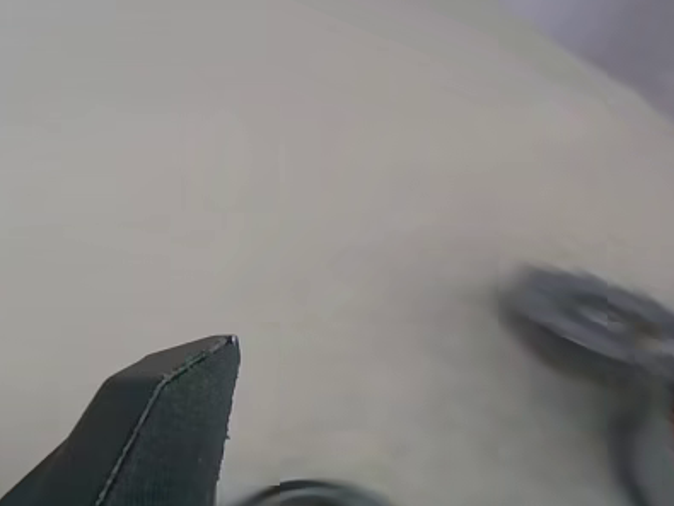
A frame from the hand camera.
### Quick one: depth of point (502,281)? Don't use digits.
thirty centimetres

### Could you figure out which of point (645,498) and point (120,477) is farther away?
point (645,498)

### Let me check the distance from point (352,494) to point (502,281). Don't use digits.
fifteen centimetres

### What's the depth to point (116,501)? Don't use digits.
six centimetres

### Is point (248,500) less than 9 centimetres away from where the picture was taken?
nope

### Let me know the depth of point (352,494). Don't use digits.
nineteen centimetres

